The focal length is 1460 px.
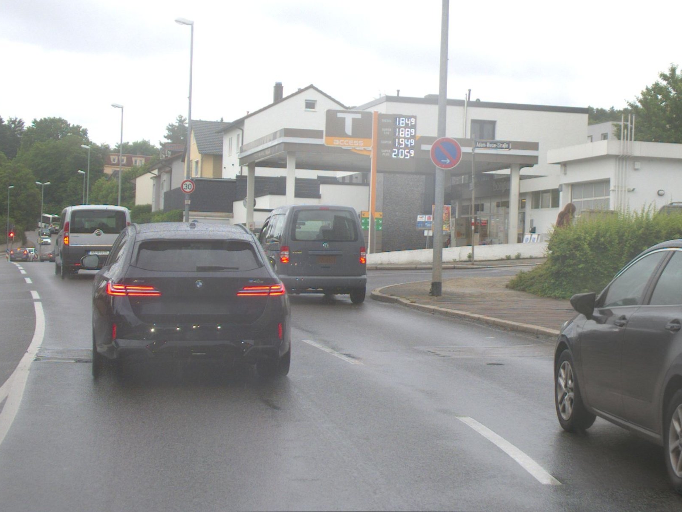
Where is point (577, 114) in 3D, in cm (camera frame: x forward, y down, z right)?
(7600, -729, 1230)

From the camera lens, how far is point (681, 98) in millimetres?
69948

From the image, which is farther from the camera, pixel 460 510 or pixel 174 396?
pixel 174 396

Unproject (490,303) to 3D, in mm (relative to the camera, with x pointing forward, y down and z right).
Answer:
(25748, 824, 2645)

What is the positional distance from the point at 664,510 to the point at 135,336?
20.7 feet

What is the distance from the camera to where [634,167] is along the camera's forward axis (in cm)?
5064

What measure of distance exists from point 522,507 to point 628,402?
1789 millimetres

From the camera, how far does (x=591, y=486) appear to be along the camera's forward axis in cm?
849

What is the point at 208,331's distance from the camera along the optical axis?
42.5 ft

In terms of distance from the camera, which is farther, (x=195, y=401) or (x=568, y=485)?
(x=195, y=401)

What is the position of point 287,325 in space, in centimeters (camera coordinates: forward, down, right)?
(1302, 62, -47)

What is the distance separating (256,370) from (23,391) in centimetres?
206

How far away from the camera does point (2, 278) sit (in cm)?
1265

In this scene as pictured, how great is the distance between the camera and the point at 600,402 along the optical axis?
10289 mm

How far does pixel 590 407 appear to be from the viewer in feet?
33.9

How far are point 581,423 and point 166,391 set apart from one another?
3.97 meters

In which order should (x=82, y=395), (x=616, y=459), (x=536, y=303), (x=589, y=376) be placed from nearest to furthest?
1. (x=616, y=459)
2. (x=589, y=376)
3. (x=82, y=395)
4. (x=536, y=303)

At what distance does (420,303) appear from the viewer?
1043 inches

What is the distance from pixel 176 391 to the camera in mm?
12798

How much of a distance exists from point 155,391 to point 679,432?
607 centimetres

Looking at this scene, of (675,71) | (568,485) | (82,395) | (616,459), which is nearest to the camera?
(568,485)

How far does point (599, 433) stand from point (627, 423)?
81cm

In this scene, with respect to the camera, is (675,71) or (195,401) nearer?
(195,401)
